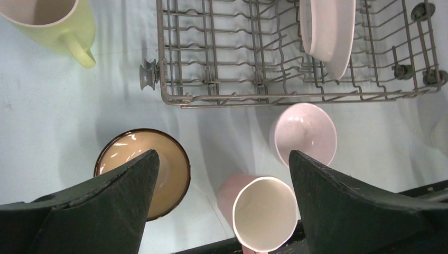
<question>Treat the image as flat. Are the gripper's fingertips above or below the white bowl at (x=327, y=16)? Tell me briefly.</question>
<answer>The gripper's fingertips appear below the white bowl at (x=327, y=16) in the image.</answer>
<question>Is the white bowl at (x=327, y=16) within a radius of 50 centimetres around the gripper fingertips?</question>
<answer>yes</answer>
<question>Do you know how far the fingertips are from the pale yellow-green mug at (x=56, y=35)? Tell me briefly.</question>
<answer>About 23.0 centimetres.</answer>
